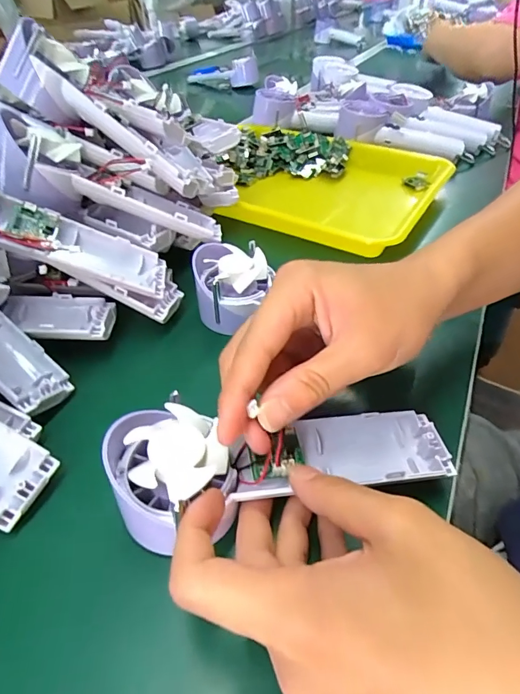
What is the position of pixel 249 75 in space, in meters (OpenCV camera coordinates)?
(-0.023, -0.573, 0.894)

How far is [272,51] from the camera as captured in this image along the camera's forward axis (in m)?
1.416

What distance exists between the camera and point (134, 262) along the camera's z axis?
33.0 centimetres

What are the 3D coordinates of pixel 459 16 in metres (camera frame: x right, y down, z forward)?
(0.613, -1.014, 1.300)

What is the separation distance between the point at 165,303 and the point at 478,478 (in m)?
0.274

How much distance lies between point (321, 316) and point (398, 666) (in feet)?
0.456

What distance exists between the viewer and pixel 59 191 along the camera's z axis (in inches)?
12.11

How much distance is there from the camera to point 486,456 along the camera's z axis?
333 mm

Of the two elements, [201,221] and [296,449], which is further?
[201,221]

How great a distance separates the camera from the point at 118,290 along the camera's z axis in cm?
31.2

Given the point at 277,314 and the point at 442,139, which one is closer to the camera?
the point at 277,314

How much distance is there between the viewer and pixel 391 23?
1.196 metres

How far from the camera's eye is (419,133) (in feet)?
1.917

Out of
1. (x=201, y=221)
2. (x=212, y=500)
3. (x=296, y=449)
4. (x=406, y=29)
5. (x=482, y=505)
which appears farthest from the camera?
(x=406, y=29)

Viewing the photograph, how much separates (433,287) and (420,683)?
0.166m

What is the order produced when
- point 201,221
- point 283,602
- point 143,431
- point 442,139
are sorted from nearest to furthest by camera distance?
point 283,602
point 143,431
point 201,221
point 442,139

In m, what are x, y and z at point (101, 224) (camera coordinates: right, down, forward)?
(-0.127, -0.098, 0.338)

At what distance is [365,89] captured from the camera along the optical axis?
717 mm

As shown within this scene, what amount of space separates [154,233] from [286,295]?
18.5cm

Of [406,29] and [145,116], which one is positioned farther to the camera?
[406,29]

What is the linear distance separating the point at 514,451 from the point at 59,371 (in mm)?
348

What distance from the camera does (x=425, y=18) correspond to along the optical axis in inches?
50.26

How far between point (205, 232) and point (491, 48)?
75.1cm
